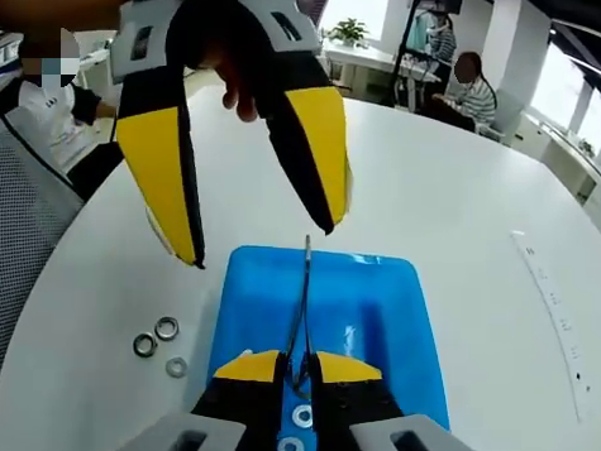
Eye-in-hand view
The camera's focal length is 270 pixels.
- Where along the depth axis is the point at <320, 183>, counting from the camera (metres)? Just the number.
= 0.085
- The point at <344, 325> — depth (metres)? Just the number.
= 0.187
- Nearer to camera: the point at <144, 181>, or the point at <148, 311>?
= point at <144, 181>
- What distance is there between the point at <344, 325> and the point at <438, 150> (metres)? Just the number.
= 0.432
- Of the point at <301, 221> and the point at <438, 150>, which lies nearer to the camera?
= point at <301, 221>
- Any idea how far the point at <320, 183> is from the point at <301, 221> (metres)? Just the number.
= 0.183
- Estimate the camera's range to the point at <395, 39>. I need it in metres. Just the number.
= 3.103
